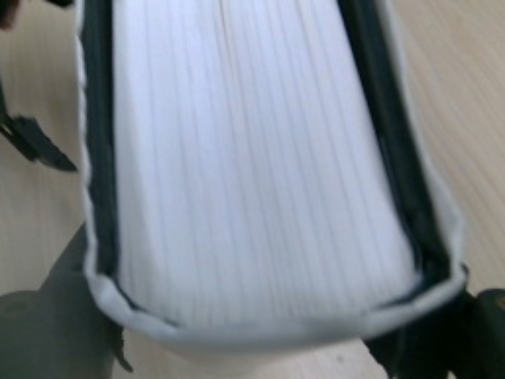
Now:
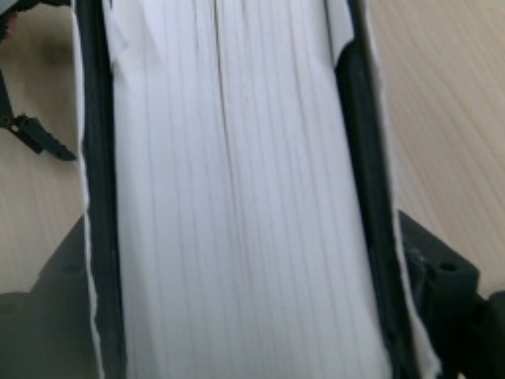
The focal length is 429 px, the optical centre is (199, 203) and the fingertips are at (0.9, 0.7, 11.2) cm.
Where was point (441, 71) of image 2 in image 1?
[464, 142]
